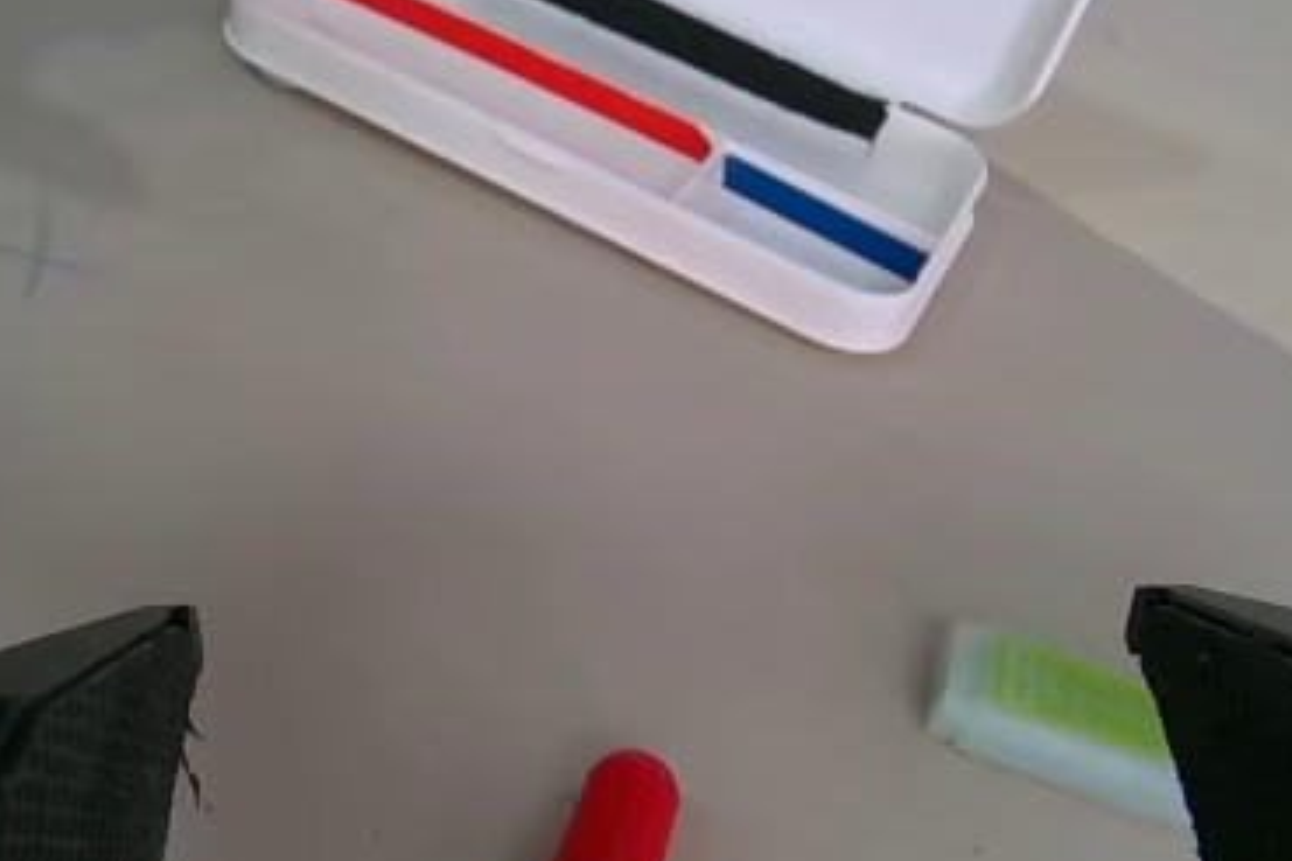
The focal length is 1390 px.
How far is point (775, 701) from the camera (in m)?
0.27
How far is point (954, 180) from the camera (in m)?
0.38
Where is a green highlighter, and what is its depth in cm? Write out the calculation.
Position in the image: (1027, 705)
Endpoints: (1052, 782), (1093, 663)
Size in pixels = sqrt((1093 - 1052)^2 + (782 - 663)^2) = 126 px
Physical size ≈ 2.6 cm
Distance = focal length * physical size / size in pixels = 1390 * 2.6 / 126 = 28.7 cm
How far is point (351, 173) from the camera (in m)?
0.35
